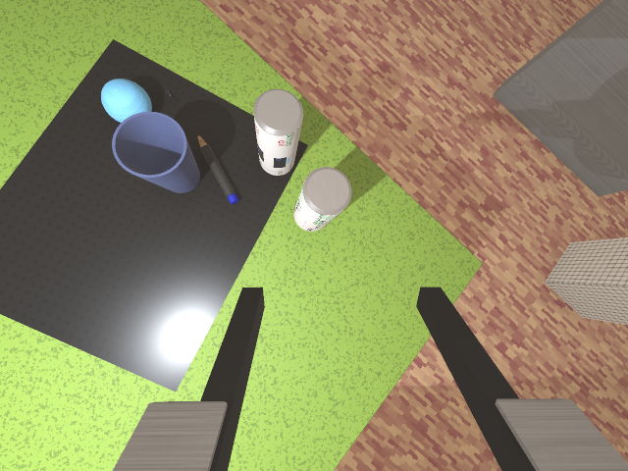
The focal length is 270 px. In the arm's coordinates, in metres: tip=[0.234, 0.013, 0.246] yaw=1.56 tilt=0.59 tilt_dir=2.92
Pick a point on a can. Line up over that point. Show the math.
Can: pixel (322, 198)
Where the gripper would land: (291, 276)
Offset right in the picture ≈ 0.023 m
Offset up in the picture ≈ 0.083 m
Picture right, in the arm's axes = (cos(yaw), sin(yaw)) = (cos(1.56), sin(1.56)) = (0.011, 1.000)
Picture up, in the arm's axes = (-sin(yaw), cos(yaw)) = (-1.000, 0.011)
Move = offset right × picture right + offset up × picture up = 0.023 × (0.011, 1.000) + 0.083 × (-1.000, 0.011) = (-0.083, 0.024) m
New position = tip + move = (0.234, 0.013) + (-0.083, 0.024) = (0.151, 0.037) m
Distance to move = √((-0.083)² + 0.024²) = 0.086 m
Lined up before the move (within 0.02 m)? 0.086 ≥ 0.02, so no
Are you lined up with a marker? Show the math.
Marker: pixel (218, 171)
Where the gripper would land: (291, 276)
Offset right in the picture ≈ -0.107 m
Offset up in the picture ≈ 0.151 m
Picture right, in the arm's axes = (cos(yaw), sin(yaw)) = (cos(1.56), sin(1.56)) = (0.011, 1.000)
Picture up, in the arm's axes = (-sin(yaw), cos(yaw)) = (-1.000, 0.011)
Move = offset right × picture right + offset up × picture up = -0.107 × (0.011, 1.000) + 0.151 × (-1.000, 0.011) = (-0.152, -0.105) m
New position = tip + move = (0.234, 0.013) + (-0.152, -0.105) = (0.082, -0.092) m
Distance to move = √((-0.152)² + (-0.105)²) = 0.185 m
Lined up (within 0.02 m)? 0.185 ≥ 0.02, so no
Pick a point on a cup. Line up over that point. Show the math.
Cup: pixel (156, 151)
Where the gripper would land: (291, 276)
Offset right in the picture ≈ -0.181 m
Offset up in the picture ≈ 0.165 m
Picture right, in the arm's axes = (cos(yaw), sin(yaw)) = (cos(1.56), sin(1.56)) = (0.011, 1.000)
Picture up, in the arm's axes = (-sin(yaw), cos(yaw)) = (-1.000, 0.011)
Move = offset right × picture right + offset up × picture up = -0.181 × (0.011, 1.000) + 0.165 × (-1.000, 0.011) = (-0.167, -0.179) m
New position = tip + move = (0.234, 0.013) + (-0.167, -0.179) = (0.067, -0.166) m
Distance to move = √((-0.167)² + (-0.179)²) = 0.245 m
Lined up before the move (within 0.02 m)? 0.245 ≥ 0.02, so no
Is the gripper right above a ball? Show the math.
Ball: pixel (125, 99)
Where the gripper would land: (291, 276)
Offset right in the picture ≈ -0.214 m
Offset up in the picture ≈ 0.225 m
Picture right, in the arm's axes = (cos(yaw), sin(yaw)) = (cos(1.56), sin(1.56)) = (0.011, 1.000)
Picture up, in the arm's axes = (-sin(yaw), cos(yaw)) = (-1.000, 0.011)
Move = offset right × picture right + offset up × picture up = -0.214 × (0.011, 1.000) + 0.225 × (-1.000, 0.011) = (-0.227, -0.212) m
New position = tip + move = (0.234, 0.013) + (-0.227, -0.212) = (0.007, -0.199) m
Distance to move = √((-0.227)² + (-0.212)²) = 0.311 m
Lined up (within 0.02 m)? 0.311 ≥ 0.02, so no
